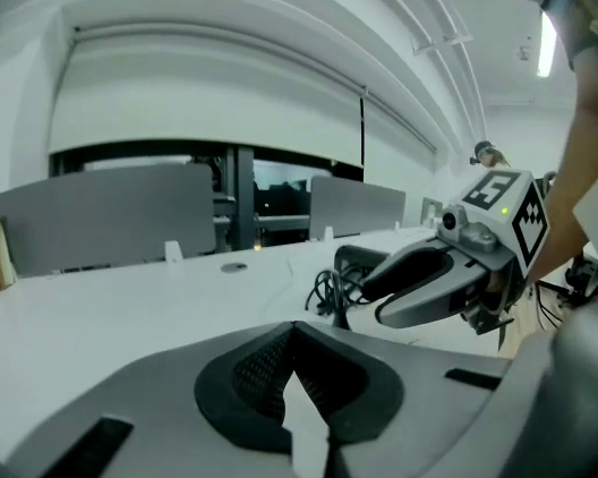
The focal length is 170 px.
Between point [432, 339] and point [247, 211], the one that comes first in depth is point [432, 339].
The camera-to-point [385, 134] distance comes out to 122.1 centimeters.
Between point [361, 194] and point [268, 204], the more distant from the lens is point [268, 204].
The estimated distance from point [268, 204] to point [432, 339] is 84.9 centimeters.
